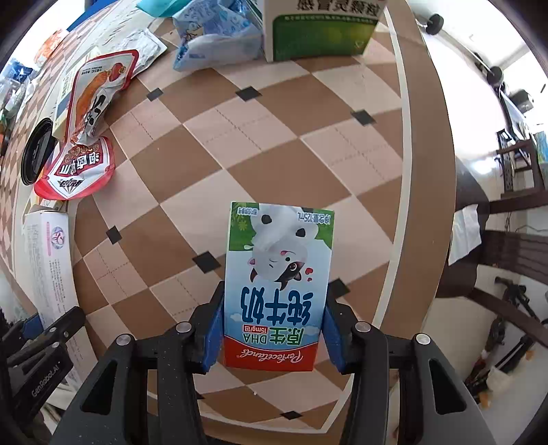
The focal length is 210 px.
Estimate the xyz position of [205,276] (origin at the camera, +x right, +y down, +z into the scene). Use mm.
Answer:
(-59, 39, 171)

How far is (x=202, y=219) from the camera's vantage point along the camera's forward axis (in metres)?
0.174

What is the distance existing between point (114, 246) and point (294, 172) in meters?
0.194

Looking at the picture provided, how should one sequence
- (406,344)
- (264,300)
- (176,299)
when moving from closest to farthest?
(406,344), (264,300), (176,299)

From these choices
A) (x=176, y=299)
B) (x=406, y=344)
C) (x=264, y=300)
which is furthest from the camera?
(x=176, y=299)

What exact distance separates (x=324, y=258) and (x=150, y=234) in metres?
0.157

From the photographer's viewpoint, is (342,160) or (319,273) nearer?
(319,273)

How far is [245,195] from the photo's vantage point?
176mm

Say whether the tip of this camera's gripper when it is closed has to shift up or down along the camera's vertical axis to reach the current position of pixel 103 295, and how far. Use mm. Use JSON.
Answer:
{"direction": "down", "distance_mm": 37}

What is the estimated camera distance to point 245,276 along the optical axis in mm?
103

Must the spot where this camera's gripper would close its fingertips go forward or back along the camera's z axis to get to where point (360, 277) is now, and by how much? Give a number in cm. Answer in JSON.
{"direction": "forward", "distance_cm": 4.3}

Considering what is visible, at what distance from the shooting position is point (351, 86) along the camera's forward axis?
0.609 feet

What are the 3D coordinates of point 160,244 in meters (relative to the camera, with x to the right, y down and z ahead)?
(-0.104, 0.013, 0.173)

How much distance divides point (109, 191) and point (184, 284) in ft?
0.451

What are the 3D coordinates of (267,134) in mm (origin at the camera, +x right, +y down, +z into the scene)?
(-7, -88, 181)

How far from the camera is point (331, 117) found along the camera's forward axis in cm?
18.2

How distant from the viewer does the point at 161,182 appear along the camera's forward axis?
0.581ft

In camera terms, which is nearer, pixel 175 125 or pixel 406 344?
pixel 406 344

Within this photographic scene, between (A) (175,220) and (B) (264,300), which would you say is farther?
(A) (175,220)

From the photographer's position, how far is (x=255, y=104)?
0.184 m

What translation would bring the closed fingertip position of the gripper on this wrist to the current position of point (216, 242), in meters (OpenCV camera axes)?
(-0.049, -0.027, 0.043)

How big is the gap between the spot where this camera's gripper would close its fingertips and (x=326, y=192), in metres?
0.095

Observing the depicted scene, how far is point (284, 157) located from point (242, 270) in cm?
11.6

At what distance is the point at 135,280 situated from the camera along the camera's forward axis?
17.1 centimetres

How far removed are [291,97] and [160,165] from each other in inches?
5.78

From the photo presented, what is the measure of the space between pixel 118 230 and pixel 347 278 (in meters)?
0.226

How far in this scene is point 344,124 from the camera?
0.182m
